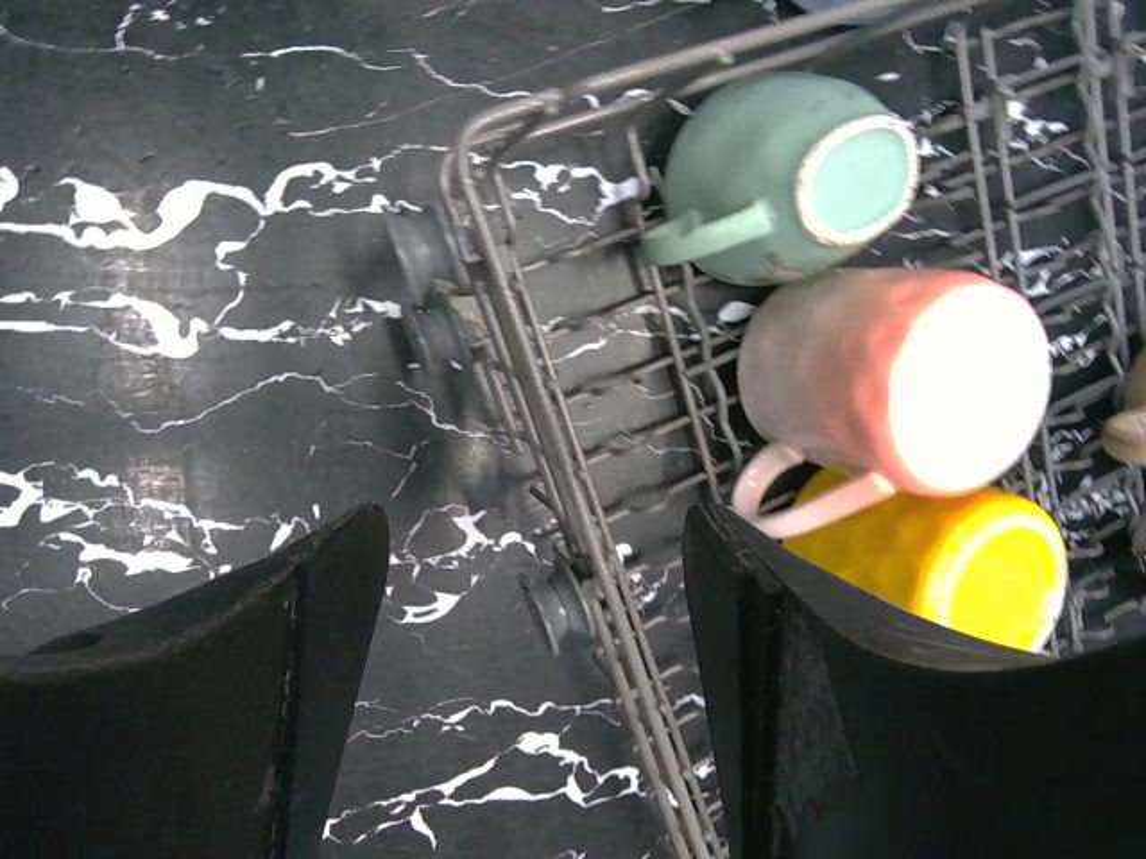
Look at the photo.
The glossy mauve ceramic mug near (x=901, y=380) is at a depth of 237 millimetres.
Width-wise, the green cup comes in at 90 millimetres.
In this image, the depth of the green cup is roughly 240 millimetres.
